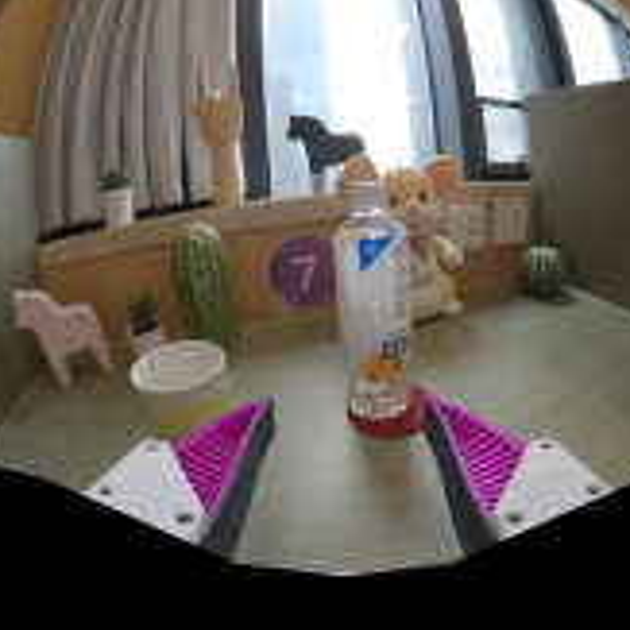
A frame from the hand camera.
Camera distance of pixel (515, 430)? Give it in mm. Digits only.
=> 257
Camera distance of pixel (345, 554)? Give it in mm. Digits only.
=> 184
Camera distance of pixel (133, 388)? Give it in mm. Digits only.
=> 402
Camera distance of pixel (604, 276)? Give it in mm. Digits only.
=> 428
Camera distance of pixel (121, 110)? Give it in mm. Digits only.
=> 609
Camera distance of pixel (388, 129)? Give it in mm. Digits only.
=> 1081
